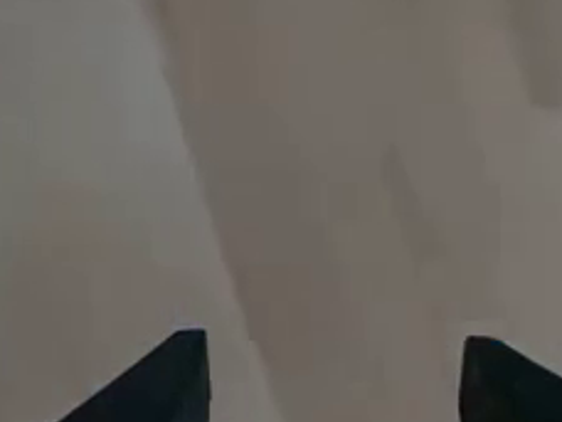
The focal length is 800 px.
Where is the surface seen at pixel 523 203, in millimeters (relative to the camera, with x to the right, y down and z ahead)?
(61, -2, 203)

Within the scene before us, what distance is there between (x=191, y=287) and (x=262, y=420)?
3.6 cm

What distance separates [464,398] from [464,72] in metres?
0.117

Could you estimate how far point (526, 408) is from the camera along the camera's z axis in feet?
0.266

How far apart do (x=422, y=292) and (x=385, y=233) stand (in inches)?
0.68

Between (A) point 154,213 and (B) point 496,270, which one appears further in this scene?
(B) point 496,270

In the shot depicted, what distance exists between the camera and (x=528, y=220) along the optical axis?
203mm

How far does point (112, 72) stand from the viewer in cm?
17.8

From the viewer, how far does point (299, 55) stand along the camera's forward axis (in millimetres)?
189

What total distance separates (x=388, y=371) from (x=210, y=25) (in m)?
0.092

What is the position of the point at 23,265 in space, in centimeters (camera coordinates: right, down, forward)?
(-5.6, 1.2, 17.3)

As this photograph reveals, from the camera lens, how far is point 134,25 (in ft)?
0.589

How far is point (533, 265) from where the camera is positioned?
20.4 cm

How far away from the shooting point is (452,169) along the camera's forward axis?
19.8 centimetres

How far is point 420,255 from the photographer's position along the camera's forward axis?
0.643 ft

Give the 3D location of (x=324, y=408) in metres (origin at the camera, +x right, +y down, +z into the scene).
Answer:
(0.010, 0.047, 0.189)

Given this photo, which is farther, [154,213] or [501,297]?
[501,297]

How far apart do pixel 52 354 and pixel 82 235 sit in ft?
0.088

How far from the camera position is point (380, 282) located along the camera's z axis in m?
0.193

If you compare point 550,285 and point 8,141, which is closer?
point 8,141
